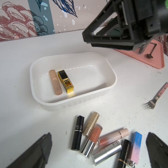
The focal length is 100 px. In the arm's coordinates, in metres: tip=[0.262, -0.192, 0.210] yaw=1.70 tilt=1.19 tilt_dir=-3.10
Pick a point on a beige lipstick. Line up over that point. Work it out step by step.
Beige lipstick: pixel (55, 82)
Where the gripper would land: (81, 160)
Gap right in the image ≈ -0.104 m
Gap up in the image ≈ 0.188 m
Image right, in the arm's axes = (cos(yaw), sin(yaw)) = (cos(1.70), sin(1.70)) = (-0.129, 0.992)
Image up, in the arm's axes = (-sin(yaw), cos(yaw)) = (-0.992, -0.129)
Move = gap right × image right + gap up × image up = -0.104 × (-0.129, 0.992) + 0.188 × (-0.992, -0.129) = (-0.173, -0.127) m
Goal = tip + move = (0.262, -0.192) + (-0.173, -0.127) = (0.089, -0.319) m
Length of the move = √((-0.173)² + (-0.127)²) = 0.215 m
Lined up before moving (within 0.02 m)? 0.215 ≥ 0.02, so no
